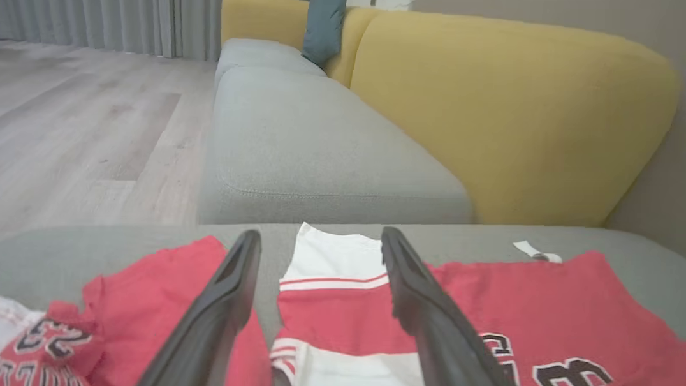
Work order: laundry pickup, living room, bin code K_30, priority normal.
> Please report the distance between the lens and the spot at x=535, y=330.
0.30m.
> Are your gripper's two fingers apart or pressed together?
My gripper's two fingers are apart.
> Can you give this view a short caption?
Gripper above clothes on a sofa
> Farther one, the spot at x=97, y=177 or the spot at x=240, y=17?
The spot at x=240, y=17.
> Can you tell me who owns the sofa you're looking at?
I can't tell who owns the sofa from this photo.
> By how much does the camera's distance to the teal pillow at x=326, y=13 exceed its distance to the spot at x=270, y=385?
1.47m.
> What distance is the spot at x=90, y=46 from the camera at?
2.80m.
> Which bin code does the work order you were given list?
The work order lists bin code K_30.
